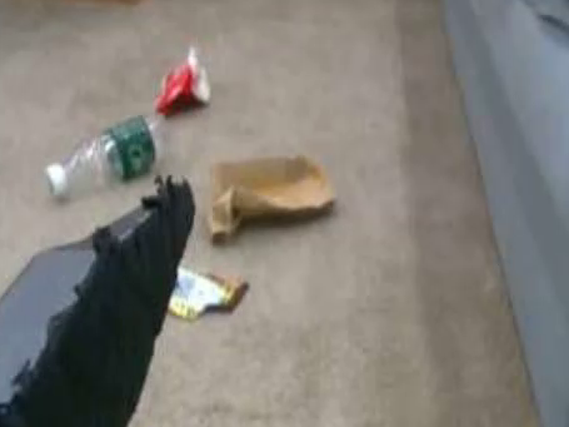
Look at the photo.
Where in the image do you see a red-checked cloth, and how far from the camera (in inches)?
I don't see a red-checked cloth.
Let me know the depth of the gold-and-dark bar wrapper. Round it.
30 in
